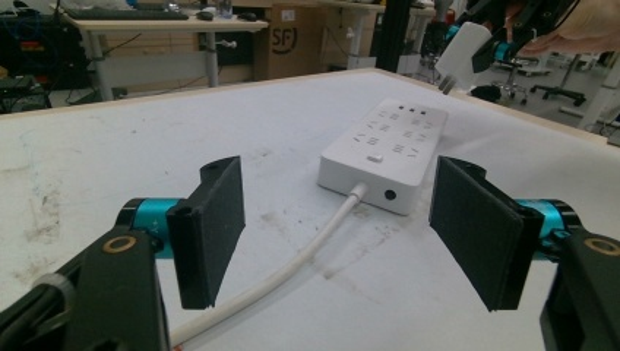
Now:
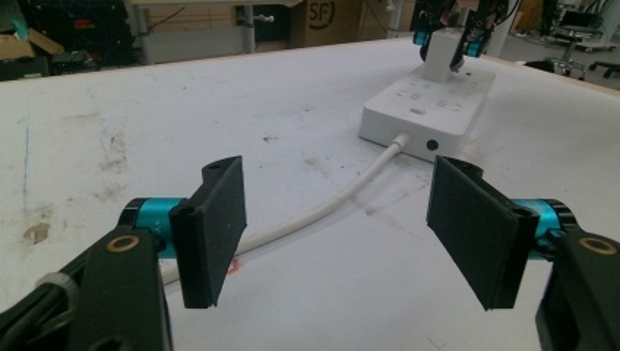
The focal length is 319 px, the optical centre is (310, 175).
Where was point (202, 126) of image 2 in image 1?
[151, 178]
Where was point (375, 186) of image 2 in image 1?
[333, 243]
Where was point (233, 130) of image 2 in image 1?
[184, 182]
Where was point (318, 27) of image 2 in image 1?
[281, 51]
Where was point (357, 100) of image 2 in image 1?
[316, 141]
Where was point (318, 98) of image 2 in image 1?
[276, 141]
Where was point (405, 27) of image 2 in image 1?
[365, 51]
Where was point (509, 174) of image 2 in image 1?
hidden
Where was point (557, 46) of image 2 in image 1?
[502, 70]
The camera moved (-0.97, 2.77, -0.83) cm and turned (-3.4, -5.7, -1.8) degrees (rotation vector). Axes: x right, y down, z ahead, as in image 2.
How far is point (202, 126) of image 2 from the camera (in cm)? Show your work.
In image 1: (151, 178)
Lens distortion: small
With the camera's turn undone = (151, 178) rotated by (3.4, 5.7, 1.8) degrees = (189, 155)
Parallax in y = 155 - 126 = 29 px
Pixels from centre = 155 - 175 = -20 px
Depth = (focal length * move down - pixels from centre * move ahead) / parallax = (319 * 2.77 - (-20) * (-0.83)) / 29 = (883.63 - 16.6) / 29 = 867.03 / 29 = 29.9 cm
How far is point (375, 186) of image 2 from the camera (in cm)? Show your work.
In image 1: (333, 243)
Lens distortion: small
With the camera's turn undone = (333, 243) rotated by (3.4, 5.7, 1.8) degrees = (363, 225)
Parallax in y = 225 - 186 = 39 px
Pixels from centre = 225 - 175 = 50 px
Depth = (focal length * move down - pixels from centre * move ahead) / parallax = (319 * 2.77 - 50 * (-0.83)) / 39 = (883.63 - (-41.5)) / 39 = 925.13 / 39 = 23.7 cm
